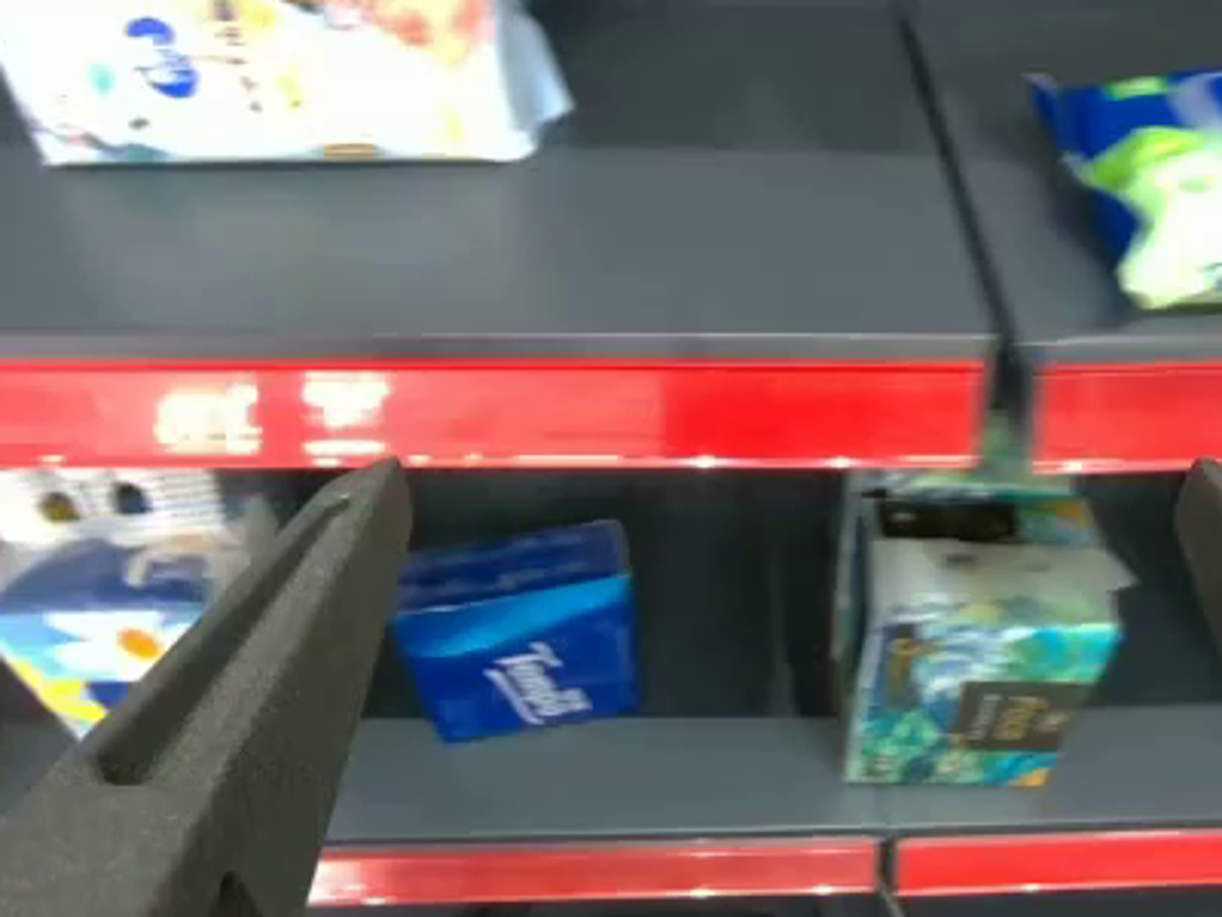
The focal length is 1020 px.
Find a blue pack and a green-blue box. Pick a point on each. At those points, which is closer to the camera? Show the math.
Blue pack: pixel (514, 640), depth ≈ 65.6 cm
Green-blue box: pixel (979, 640), depth ≈ 56.0 cm
Compare the depths: 56.0 < 65.6
Closer to the camera: green-blue box
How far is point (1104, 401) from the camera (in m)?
0.367
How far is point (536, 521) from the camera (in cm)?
83.6
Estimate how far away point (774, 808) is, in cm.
69.2
